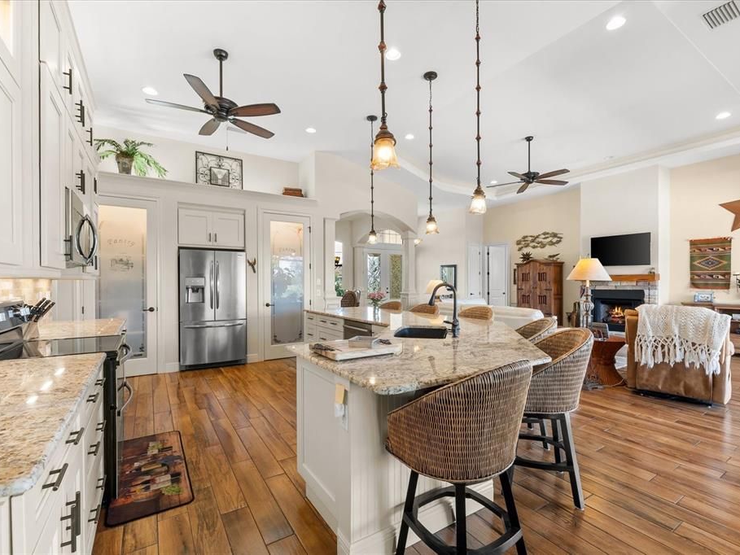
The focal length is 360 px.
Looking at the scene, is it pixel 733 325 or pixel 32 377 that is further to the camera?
pixel 733 325

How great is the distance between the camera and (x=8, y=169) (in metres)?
1.34

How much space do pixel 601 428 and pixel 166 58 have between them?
521 cm

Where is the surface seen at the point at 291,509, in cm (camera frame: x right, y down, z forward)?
(-44, 129, 202)

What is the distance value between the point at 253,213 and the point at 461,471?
4.99 meters

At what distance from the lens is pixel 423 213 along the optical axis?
413 inches

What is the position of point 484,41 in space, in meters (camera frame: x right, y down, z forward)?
(1.06, -2.18, 3.33)

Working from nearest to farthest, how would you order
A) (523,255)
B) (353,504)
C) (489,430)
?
(489,430)
(353,504)
(523,255)

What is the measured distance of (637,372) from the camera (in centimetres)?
376

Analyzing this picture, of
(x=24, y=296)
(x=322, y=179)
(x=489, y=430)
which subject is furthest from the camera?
(x=322, y=179)

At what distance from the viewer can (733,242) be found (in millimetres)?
5859

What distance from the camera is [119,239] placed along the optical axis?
4697 millimetres

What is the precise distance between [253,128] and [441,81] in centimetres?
213

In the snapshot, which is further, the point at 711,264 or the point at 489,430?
the point at 711,264

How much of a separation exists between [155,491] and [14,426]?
165 centimetres

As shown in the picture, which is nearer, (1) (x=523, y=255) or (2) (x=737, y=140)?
(2) (x=737, y=140)

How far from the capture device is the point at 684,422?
10.0 ft

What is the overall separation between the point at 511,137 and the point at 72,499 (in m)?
6.37

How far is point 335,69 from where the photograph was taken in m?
3.77

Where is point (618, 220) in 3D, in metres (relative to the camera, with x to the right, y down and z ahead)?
(4.77, -1.10, 6.88)

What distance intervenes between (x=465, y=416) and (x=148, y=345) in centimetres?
484

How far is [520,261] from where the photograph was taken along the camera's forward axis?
891cm

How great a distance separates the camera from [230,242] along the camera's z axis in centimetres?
536
